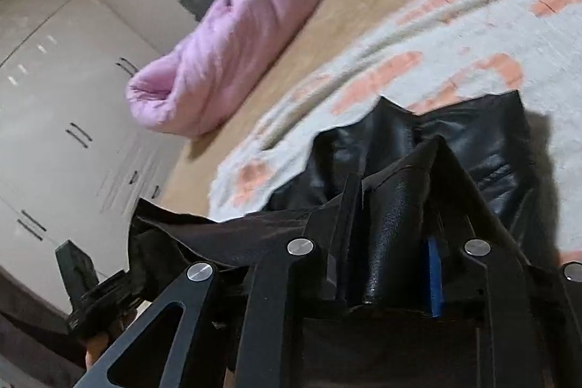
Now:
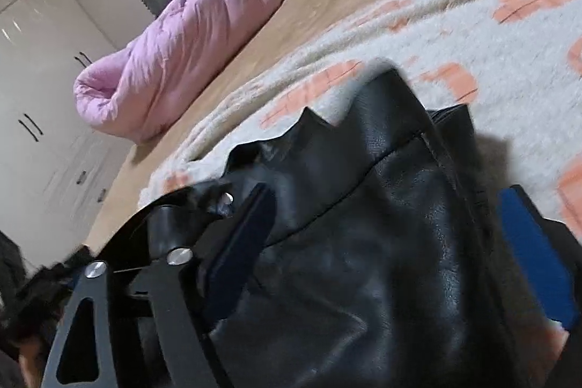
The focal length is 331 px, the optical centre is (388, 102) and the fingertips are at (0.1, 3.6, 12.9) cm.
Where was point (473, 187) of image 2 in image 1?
[525, 150]
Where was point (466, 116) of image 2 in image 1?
[518, 99]
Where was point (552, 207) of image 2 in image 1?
out of view
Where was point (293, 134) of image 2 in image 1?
[374, 121]
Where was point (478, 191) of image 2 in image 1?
[529, 153]
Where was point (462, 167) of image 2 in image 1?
[517, 137]
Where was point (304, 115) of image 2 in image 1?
[380, 102]
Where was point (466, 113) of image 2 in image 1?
[517, 96]
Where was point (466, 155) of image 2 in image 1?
[520, 128]
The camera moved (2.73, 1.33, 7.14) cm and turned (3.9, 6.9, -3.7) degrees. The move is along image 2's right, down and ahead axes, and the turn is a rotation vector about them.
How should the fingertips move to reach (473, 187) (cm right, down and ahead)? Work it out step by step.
Same point in image 1: (525, 150)
Lens distortion: small
Corrected for the turn = (525, 150) rotated by (-3.9, -6.9, 3.7) degrees = (478, 178)
Parallax in y = 178 - 187 = -9 px, too small to triangulate
Depth by eye ≈ 18.2 cm
Right of the camera ≈ 4.9 cm
Down from the camera ≈ 4.9 cm
From the fingertips = (right, down, depth) - fingertips = (4.9, 4.9, 18.2) - (0.1, 3.6, 12.9) = (4.8, 1.3, 5.3) cm
Between the fingers? no
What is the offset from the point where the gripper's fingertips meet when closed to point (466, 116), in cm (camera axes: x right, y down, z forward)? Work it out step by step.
Same point in image 1: (518, 99)
Lens distortion: small
Corrected for the turn = (518, 99) rotated by (-3.9, -6.9, 3.7) degrees = (473, 128)
Parallax in y = 128 - 116 = 12 px
Pixels from centre = 128 - 102 = 26 px
Depth = (focal length × move down - pixels from centre × move ahead) / parallax = (331 × 1.33 - 26 × 7.14) / 12 = (440.23 - 185.64) / 12 = 254.59 / 12 = 21.2 cm
Right of the camera = (x - centre x) × depth / focal length = (466 - 388) × 21.2 / 331 = 5.0 cm
Down from the camera = (y - centre y) × depth / focal length = (116 - 102) × 21.2 / 331 = 0.9 cm
From the fingertips = (right, down, depth) - fingertips = (5.0, 0.9, 21.2) - (0.1, 3.6, 12.9) = (4.9, -2.7, 8.3) cm
Between the fingers? no
